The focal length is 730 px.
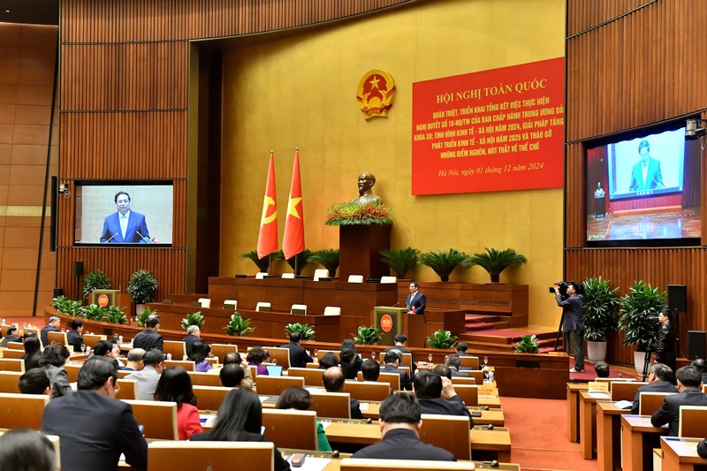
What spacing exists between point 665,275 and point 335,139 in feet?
27.8

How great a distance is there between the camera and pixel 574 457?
600 centimetres

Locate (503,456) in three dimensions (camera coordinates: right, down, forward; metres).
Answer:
(0.75, 1.11, 3.68)

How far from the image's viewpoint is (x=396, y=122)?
50.6ft

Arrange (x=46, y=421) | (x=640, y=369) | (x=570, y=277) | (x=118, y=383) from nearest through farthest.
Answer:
(x=46, y=421), (x=118, y=383), (x=640, y=369), (x=570, y=277)

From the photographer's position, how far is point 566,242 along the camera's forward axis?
1187 cm

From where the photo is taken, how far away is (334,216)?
1385 cm

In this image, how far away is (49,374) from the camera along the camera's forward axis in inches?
183

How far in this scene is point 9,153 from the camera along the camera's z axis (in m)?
19.4

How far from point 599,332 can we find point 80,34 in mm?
13841

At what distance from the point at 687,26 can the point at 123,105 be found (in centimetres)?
1273

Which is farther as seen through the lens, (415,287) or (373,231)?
(373,231)

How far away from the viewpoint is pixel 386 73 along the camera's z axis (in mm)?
15477

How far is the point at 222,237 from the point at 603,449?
14.3 m

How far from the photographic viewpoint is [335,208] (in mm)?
14047

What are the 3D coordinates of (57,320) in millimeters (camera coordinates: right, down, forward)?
(-3828, 1095, 9469)

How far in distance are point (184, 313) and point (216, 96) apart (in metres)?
7.24

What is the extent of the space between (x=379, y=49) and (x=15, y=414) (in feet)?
43.9

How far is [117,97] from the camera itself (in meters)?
17.5

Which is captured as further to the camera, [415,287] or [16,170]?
[16,170]

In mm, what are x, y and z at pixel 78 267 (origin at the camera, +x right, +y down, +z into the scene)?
(-6381, 737, 17000)

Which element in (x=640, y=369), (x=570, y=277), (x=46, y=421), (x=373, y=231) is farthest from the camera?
(x=373, y=231)

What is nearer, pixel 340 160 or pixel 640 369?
pixel 640 369
